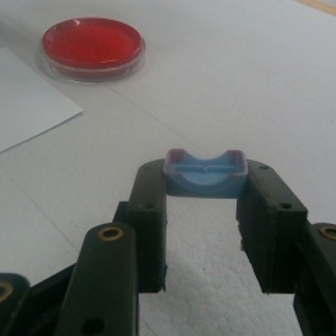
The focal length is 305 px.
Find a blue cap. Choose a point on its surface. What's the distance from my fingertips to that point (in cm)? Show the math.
Where the fingertips would meet: pixel (199, 191), depth ≈ 11.2 cm
Blue cap: pixel (205, 174), depth ≈ 8.1 cm
Ahead = object depth - fingertip depth = 8.1 - 11.2 = -3.1 cm
Right of the fingertips ≈ -0.1 cm
Down from the fingertips ≈ -0.7 cm
Total distance = √(ahead² + right² + down²) = √((-3.1)² + (-0.1)² + (-0.7)²) = 3.2 cm
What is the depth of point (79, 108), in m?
0.199
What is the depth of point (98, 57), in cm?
21.7
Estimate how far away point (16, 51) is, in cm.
23.7
